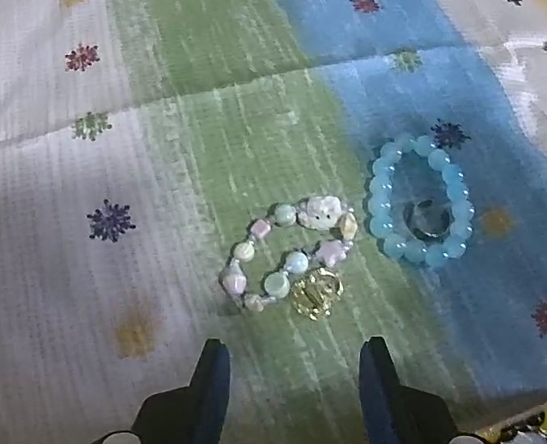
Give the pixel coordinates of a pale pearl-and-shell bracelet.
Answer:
[286, 251]

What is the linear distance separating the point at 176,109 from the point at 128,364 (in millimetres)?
136

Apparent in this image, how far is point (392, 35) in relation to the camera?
0.30 m

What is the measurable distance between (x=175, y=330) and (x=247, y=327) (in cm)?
3.1

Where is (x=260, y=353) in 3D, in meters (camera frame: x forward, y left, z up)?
(0.208, 0.006, -0.056)

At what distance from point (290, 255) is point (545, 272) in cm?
13.7

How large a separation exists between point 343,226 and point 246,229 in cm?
4.6

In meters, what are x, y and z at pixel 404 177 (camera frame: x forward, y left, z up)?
(0.255, -0.069, 0.024)

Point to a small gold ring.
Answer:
(315,297)

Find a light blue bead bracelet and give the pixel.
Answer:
(419, 209)

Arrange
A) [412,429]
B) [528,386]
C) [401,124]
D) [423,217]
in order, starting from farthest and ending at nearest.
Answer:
[401,124], [423,217], [528,386], [412,429]

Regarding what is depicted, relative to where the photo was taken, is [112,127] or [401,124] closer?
[112,127]

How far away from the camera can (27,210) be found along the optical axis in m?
0.23

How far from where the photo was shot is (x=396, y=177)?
0.26m

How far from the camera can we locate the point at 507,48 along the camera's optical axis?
1.037 feet

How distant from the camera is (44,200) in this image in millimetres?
229

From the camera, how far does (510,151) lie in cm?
27.1

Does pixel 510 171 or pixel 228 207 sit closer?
pixel 228 207

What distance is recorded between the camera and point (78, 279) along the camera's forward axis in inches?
8.37

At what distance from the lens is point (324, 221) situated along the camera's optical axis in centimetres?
23.7

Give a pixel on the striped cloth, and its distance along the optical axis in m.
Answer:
(205, 23), 0.294 m
